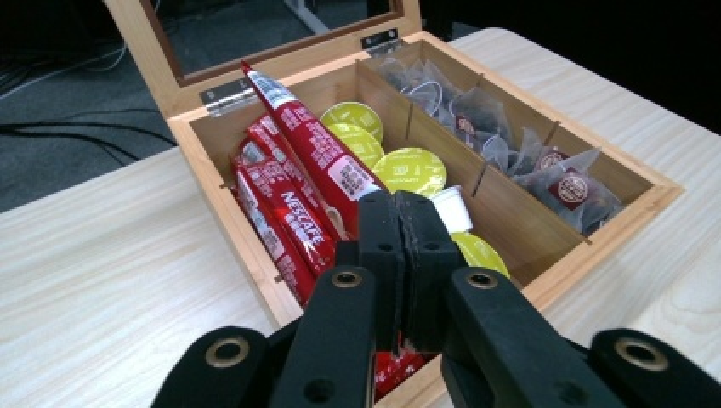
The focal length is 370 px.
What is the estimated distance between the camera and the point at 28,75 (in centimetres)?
158.2

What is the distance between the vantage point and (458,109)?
0.924 ft

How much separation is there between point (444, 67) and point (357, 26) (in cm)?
8.0

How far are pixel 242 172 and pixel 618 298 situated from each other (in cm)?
25.5

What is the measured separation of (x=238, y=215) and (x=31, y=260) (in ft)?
0.618

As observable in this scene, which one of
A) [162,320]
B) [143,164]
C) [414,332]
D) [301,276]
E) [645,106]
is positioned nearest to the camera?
[414,332]

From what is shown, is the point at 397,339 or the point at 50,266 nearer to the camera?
the point at 397,339

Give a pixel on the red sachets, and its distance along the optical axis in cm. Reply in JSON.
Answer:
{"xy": [283, 215], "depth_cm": 20.1}

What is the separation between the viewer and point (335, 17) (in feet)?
6.355

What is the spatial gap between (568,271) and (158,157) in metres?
0.332

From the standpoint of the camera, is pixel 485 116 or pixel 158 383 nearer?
pixel 158 383

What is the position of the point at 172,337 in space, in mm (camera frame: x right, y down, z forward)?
(-117, 83, 229)

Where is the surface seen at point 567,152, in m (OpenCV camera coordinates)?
(0.139, -0.035, 0.247)

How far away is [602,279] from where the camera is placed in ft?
0.836

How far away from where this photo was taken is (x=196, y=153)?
0.741ft

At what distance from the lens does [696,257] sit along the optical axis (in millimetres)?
267

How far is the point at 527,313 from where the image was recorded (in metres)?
0.063

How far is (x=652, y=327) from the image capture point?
0.234m
